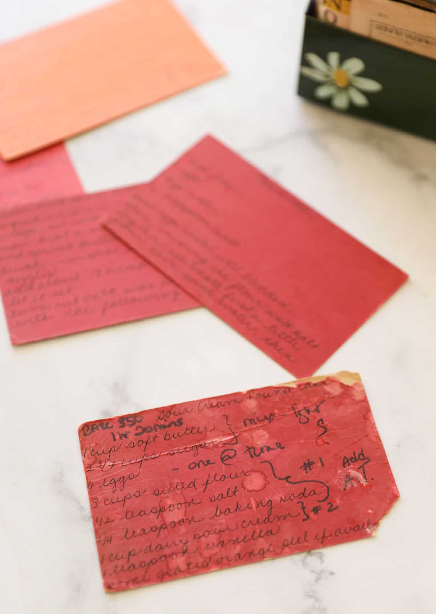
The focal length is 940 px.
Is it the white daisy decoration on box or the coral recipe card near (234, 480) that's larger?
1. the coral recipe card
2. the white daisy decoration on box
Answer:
1
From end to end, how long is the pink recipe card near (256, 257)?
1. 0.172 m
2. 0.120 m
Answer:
2
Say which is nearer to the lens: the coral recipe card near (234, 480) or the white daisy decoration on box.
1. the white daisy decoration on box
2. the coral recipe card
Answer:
2
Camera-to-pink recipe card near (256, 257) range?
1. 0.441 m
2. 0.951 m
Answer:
1
